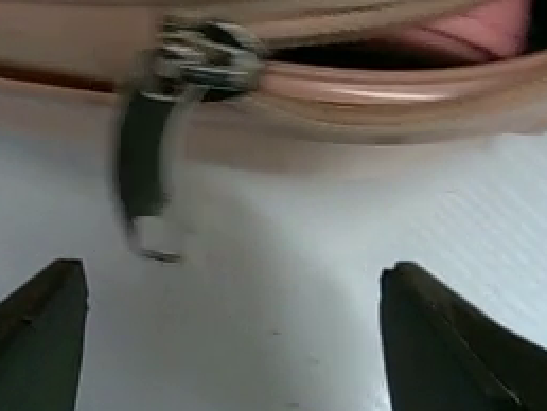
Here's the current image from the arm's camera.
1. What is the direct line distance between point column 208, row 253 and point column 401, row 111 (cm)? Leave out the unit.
9.8
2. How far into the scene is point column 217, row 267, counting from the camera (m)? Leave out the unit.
0.215
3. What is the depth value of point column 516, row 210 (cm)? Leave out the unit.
22.0
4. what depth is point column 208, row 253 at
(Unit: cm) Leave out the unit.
21.6
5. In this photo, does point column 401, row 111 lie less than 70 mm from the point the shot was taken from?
No
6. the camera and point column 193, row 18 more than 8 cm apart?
Yes
